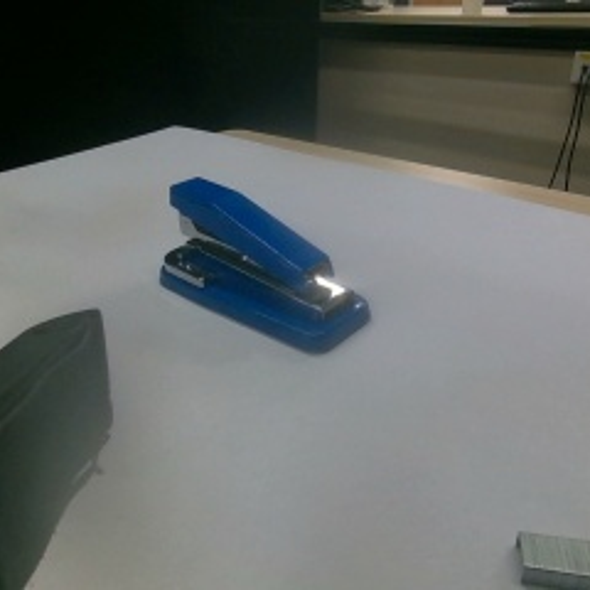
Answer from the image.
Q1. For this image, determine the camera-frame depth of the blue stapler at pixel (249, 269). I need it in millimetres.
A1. 301 millimeters

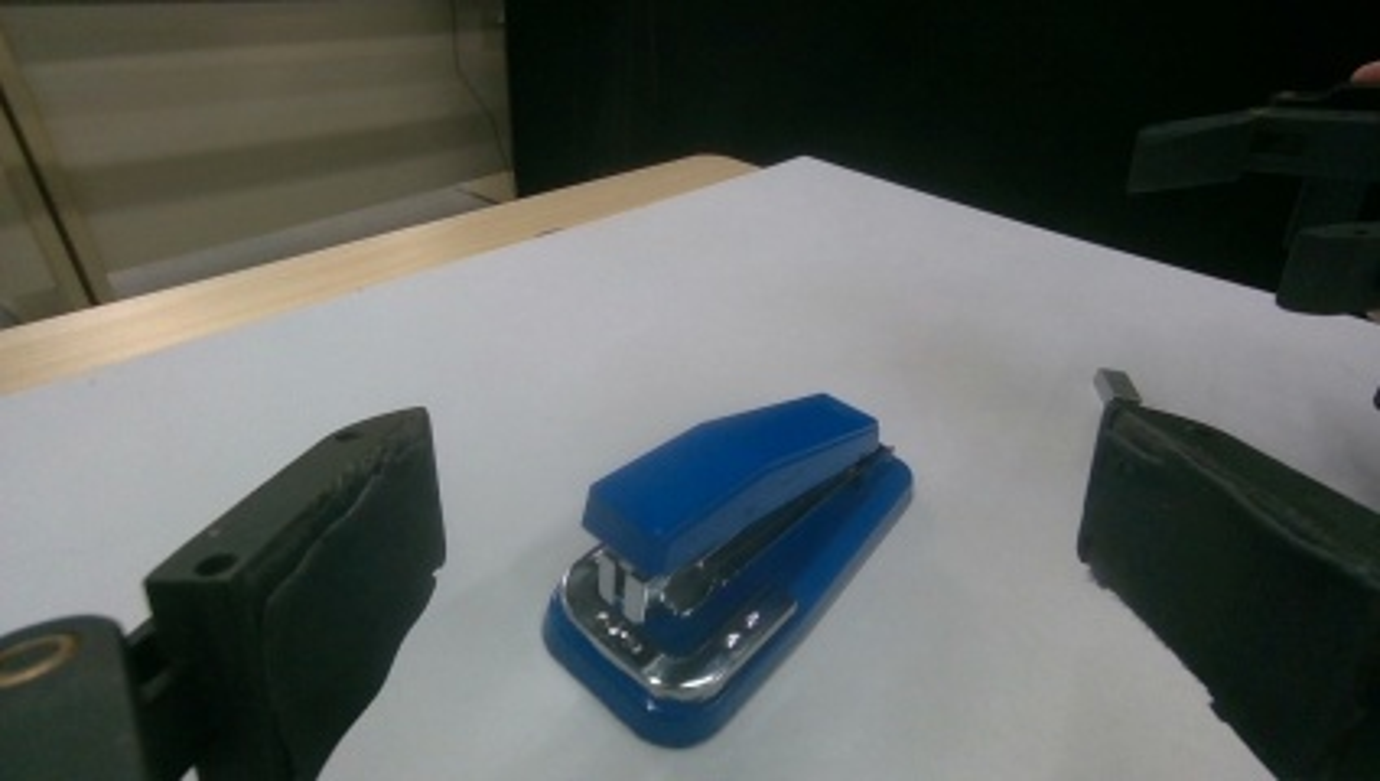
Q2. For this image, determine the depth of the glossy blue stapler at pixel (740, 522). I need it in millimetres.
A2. 177 millimeters

